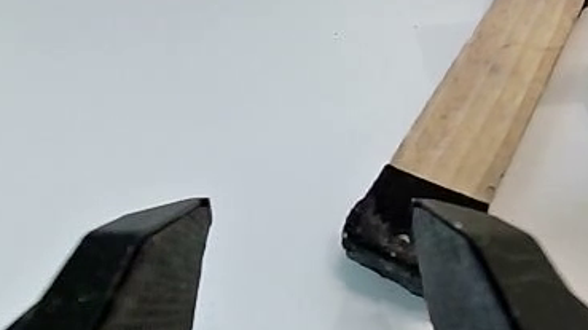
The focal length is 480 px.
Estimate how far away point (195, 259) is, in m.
0.087
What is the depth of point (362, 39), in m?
0.175
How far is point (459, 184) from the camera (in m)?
0.117
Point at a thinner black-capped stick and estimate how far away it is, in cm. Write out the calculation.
Location: (451, 160)
Endpoints: (438, 86), (520, 138)
Size in pixels = sqrt((520 - 438)^2 + (138 - 86)^2) = 97 px
Real size ≈ 2.6 cm
Depth = focal length * real size / size in pixels = 480 * 2.6 / 97 = 12.9 cm
